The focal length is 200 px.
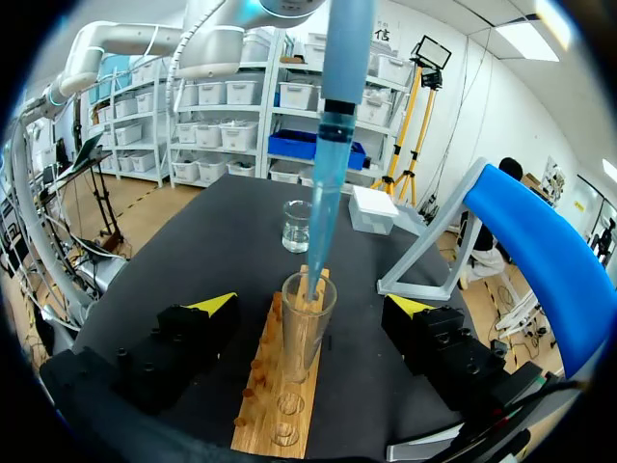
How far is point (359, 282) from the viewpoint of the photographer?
35.3cm

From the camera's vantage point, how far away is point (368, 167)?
1806 mm

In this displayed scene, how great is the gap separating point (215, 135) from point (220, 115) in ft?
2.026

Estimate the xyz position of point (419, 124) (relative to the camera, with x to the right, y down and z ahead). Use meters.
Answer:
(1.186, -1.111, 1.831)

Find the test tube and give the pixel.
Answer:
[307, 333]

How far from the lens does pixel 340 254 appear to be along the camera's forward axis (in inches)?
16.18

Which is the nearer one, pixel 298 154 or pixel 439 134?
pixel 298 154

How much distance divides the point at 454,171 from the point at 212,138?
2776 millimetres

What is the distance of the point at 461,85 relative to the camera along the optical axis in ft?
4.806

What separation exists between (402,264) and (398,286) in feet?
0.196

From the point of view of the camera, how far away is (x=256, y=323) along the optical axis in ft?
0.839

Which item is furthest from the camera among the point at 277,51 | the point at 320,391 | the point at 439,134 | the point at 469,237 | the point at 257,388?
the point at 439,134

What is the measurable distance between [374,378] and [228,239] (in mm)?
360

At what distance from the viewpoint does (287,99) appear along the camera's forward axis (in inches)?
58.80

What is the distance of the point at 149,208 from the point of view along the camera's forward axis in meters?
1.631

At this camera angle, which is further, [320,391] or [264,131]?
[264,131]

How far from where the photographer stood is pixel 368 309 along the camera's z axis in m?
0.304

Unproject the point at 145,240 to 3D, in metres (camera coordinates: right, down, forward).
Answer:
(-1.414, 0.130, 1.283)
